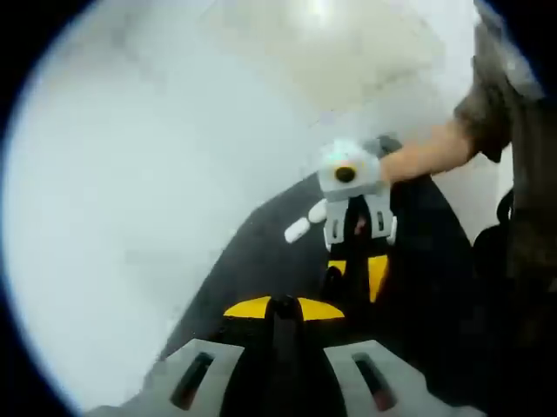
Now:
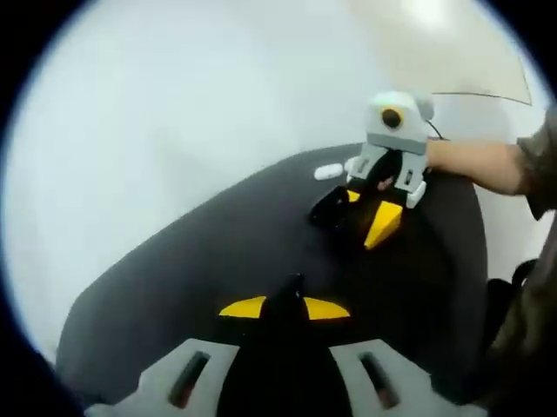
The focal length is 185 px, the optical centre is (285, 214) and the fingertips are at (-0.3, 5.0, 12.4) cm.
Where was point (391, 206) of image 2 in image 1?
[378, 259]
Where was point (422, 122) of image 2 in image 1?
[372, 159]
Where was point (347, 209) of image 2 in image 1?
[345, 285]
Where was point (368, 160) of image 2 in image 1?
[337, 220]
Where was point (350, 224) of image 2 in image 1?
[352, 293]
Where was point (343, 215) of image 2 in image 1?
[343, 289]
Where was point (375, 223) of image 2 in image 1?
[371, 280]
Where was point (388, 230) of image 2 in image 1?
[384, 280]
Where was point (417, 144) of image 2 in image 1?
[376, 185]
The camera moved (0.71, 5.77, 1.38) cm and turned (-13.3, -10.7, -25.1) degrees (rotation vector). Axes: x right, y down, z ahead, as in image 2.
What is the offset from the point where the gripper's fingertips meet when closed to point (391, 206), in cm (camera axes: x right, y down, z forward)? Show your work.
Match in image 1: (378, 259)
Lens distortion: too large to triangulate
Depth ≈ 15.3 cm
Right of the camera ≈ 9.9 cm
Down from the camera ≈ -0.7 cm
From the fingertips = (right, down, depth) - fingertips = (9.9, -0.7, 15.3) - (-0.3, 5.0, 12.4) = (10.2, -5.7, 2.9) cm
Between the fingers? no
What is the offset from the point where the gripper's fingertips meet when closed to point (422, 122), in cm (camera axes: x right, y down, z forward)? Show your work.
Match in image 1: (372, 159)
Lens distortion: too large to triangulate
Depth ≈ 14.1 cm
Right of the camera ≈ 15.0 cm
Down from the camera ≈ -10.0 cm
From the fingertips = (right, down, depth) - fingertips = (15.0, -10.0, 14.1) - (-0.3, 5.0, 12.4) = (15.3, -15.0, 1.7) cm
Between the fingers? no
